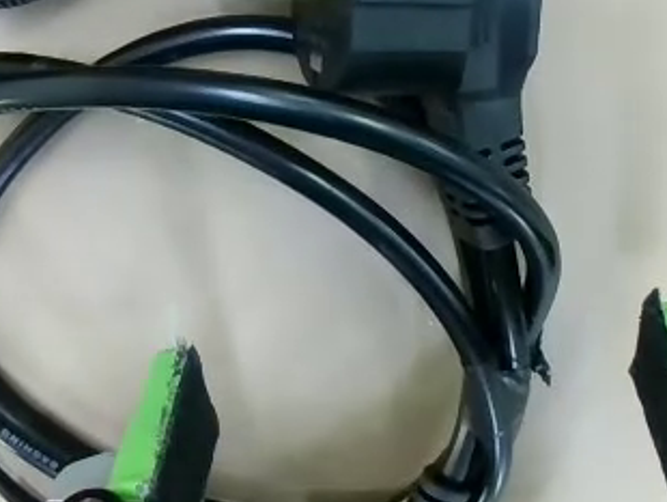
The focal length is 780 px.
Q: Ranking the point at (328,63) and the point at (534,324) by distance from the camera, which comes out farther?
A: The point at (534,324)
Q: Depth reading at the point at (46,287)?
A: 0.174 metres
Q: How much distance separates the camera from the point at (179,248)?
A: 0.164 metres
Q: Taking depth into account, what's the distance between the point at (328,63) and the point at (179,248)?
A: 0.066 metres
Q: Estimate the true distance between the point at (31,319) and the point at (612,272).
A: 0.134 metres
